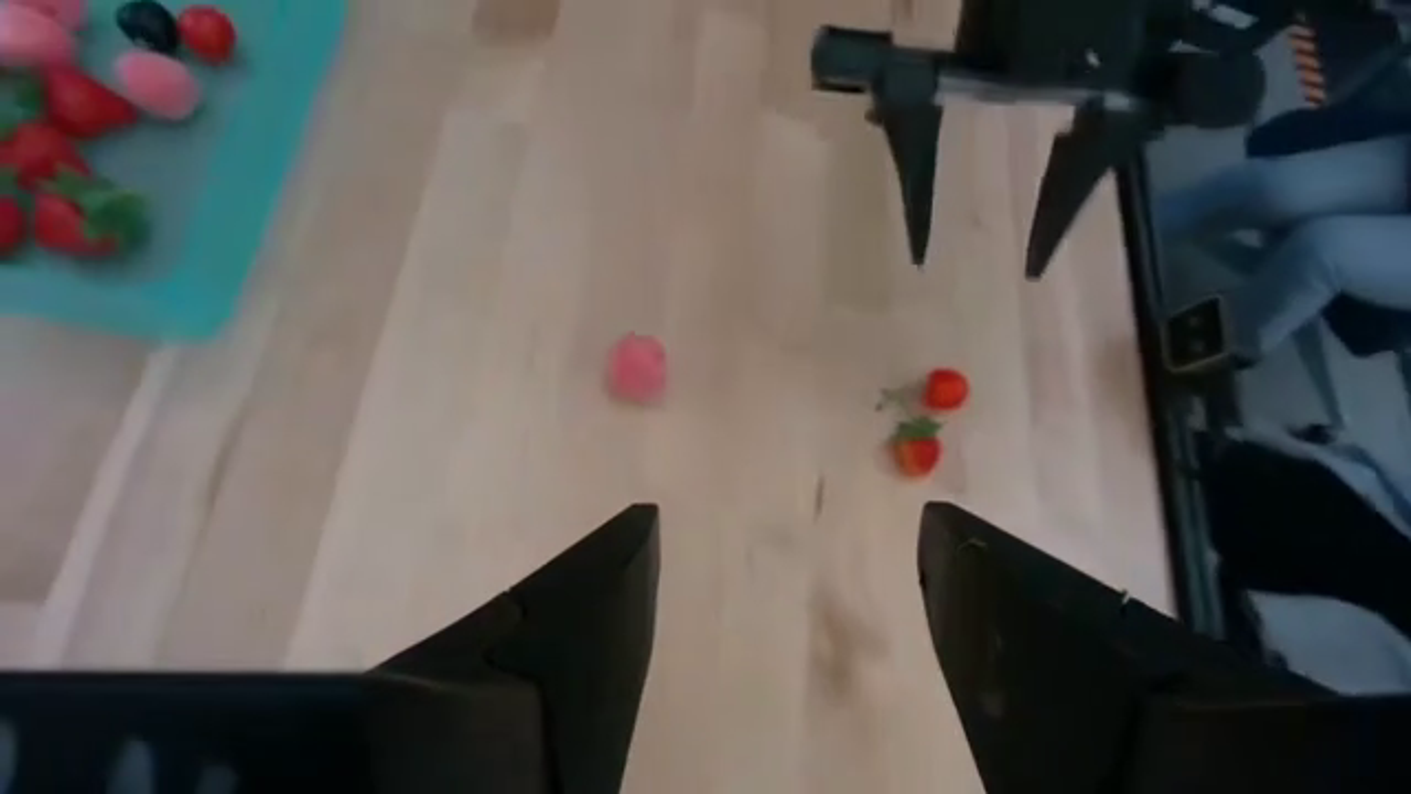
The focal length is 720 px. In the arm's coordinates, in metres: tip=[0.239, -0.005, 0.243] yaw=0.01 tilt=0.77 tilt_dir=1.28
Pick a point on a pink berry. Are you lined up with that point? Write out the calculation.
Pink berry: pixel (640, 353)
Spot straight below the gripper: (592, 637)
Offset right in the image ≈ 0.013 m
Offset up in the image ≈ 0.135 m
Image right, in the arm's axes = (cos(yaw), sin(yaw)) = (cos(0.01), sin(0.01)) = (1.000, 0.010)
Image up, in the arm's axes = (-sin(yaw), cos(yaw)) = (-0.010, 1.000)
Move = offset right · image right + offset up · image up = 0.013 · (1.000, 0.010) + 0.135 · (-0.010, 1.000) = (0.012, 0.135) m
Target = tip + move = (0.239, -0.005) + (0.012, 0.135) = (0.251, 0.130) m
Length of the move = √(0.012² + 0.135²) = 0.136 m
Lined up (within 0.02 m)? 0.136 ≥ 0.02, so no
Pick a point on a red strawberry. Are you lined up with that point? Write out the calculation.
Red strawberry: pixel (36, 146)
Spot straight below the gripper: (592, 637)
Offset right in the image ≈ -0.263 m
Offset up in the image ≈ 0.203 m
Image right, in the arm's axes = (cos(yaw), sin(yaw)) = (cos(0.01), sin(0.01)) = (1.000, 0.010)
Image up, in the arm's axes = (-sin(yaw), cos(yaw)) = (-0.010, 1.000)
Move = offset right · image right + offset up · image up = -0.263 · (1.000, 0.010) + 0.203 · (-0.010, 1.000) = (-0.265, 0.200) m
Target = tip + move = (0.239, -0.005) + (-0.265, 0.200) = (-0.026, 0.195) m
Length of the move = √((-0.265)² + 0.200²) = 0.332 m
Lined up (within 0.02 m)? 0.332 ≥ 0.02, so no
